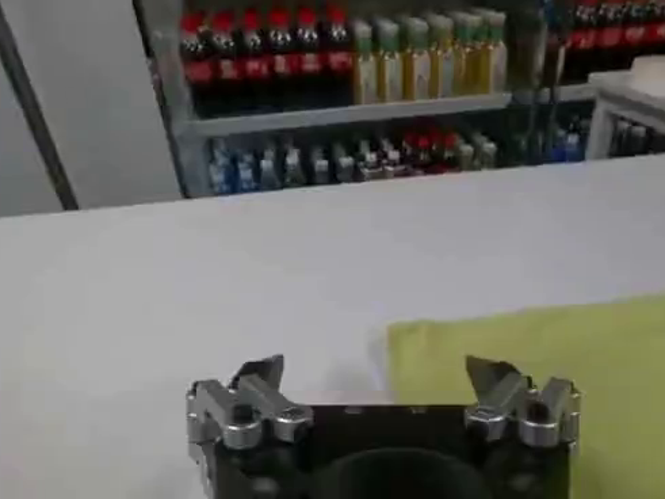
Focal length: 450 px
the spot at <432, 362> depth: 28.8 cm
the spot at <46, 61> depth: 164.3 cm
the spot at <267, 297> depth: 36.9 cm
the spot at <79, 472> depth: 24.3 cm
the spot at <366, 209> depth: 49.8 cm
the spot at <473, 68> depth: 121.9 cm
